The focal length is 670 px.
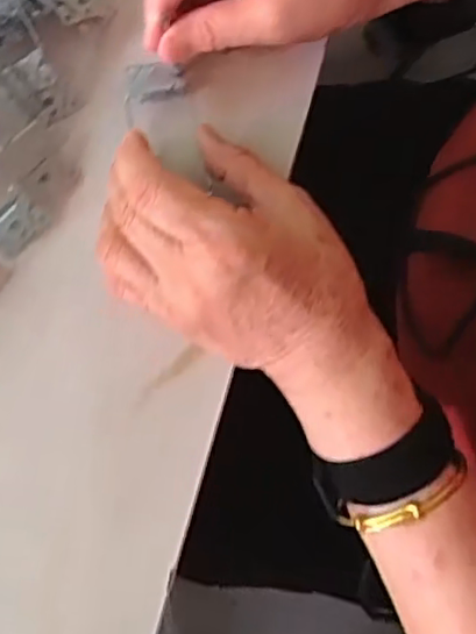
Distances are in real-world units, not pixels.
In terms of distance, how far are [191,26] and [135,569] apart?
0.860 ft

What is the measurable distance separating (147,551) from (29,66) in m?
0.250

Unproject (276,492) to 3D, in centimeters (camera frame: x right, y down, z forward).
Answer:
(2.5, 12.6, 58.3)

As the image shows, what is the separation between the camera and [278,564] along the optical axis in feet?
1.858

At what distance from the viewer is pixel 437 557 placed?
12.97 inches

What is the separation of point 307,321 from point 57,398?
141 millimetres

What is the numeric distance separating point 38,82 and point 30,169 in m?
0.049

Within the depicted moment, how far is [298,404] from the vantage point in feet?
1.131

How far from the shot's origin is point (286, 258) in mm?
304

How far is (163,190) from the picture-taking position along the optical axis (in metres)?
0.292

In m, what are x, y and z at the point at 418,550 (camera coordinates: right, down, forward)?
(0.074, 0.093, 0.335)

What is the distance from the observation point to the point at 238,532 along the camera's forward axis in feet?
1.874

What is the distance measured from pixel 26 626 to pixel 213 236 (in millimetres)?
196

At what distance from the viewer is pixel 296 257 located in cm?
30.8

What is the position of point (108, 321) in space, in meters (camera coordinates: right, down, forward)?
(-0.072, 0.000, 0.375)

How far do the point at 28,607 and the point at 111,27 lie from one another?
0.978 ft

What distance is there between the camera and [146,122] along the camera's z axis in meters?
0.361

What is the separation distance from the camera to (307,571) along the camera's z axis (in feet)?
1.855
